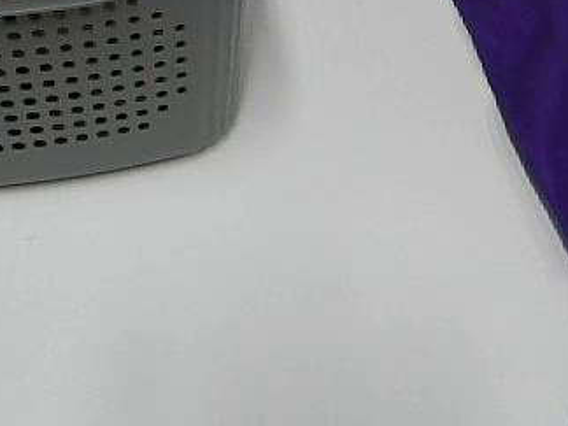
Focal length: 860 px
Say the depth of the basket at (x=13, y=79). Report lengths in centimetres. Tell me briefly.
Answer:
Relative to the camera, the basket at (x=13, y=79) sits at a depth of 37.5 cm.
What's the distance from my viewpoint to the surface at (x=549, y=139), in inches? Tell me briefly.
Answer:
The camera sees the surface at (x=549, y=139) at a depth of 19.1 in.
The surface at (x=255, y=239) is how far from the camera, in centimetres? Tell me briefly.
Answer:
From the lens, the surface at (x=255, y=239) is about 43.3 cm away.
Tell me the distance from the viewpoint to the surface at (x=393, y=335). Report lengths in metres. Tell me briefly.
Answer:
Measured from the camera, the surface at (x=393, y=335) is 0.404 m away.
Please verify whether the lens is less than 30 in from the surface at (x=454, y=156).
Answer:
yes
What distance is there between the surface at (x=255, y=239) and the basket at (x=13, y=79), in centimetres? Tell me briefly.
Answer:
Between the surface at (x=255, y=239) and the basket at (x=13, y=79), the distance is 14.0 cm.
